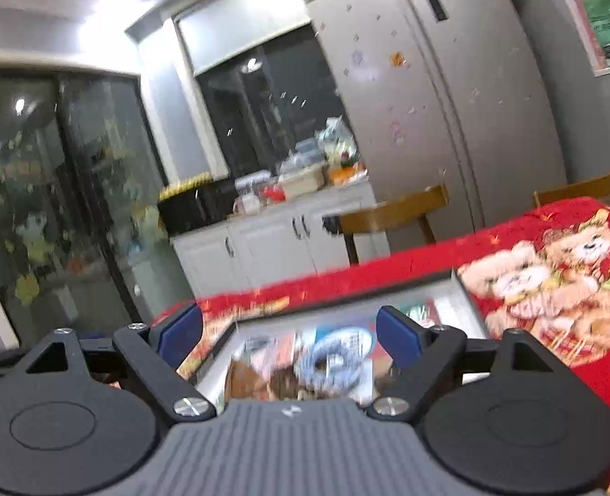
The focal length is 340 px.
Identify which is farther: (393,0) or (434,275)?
(393,0)

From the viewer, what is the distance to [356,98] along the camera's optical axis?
1324 mm

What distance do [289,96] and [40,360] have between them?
2.37 metres

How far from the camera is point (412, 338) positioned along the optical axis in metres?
0.10

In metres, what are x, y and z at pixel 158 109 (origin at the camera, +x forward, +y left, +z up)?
(2.329, 1.134, 1.064)

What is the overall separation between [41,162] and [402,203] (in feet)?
5.92

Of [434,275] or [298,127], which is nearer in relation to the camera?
[434,275]

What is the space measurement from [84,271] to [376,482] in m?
2.00

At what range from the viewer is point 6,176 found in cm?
117.7

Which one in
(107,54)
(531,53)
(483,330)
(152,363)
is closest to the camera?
(152,363)

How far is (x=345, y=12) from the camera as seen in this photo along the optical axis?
1.21 meters

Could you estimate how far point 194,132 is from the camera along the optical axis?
2331 millimetres

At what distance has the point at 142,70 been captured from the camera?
7.340ft

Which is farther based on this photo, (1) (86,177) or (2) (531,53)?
(1) (86,177)

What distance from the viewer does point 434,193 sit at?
1065 mm

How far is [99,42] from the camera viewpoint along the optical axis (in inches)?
70.66

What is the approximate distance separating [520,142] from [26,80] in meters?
2.56

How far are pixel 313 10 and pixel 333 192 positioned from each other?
95.6 centimetres

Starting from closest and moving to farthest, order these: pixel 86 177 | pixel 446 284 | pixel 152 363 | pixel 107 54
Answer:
pixel 152 363
pixel 446 284
pixel 86 177
pixel 107 54

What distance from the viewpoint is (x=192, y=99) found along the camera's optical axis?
2245 mm

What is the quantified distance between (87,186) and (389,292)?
1918 mm

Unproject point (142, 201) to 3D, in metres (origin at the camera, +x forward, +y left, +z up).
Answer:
(2.164, 1.120, 0.308)

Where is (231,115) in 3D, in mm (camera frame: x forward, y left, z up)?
(2334, 538, 968)
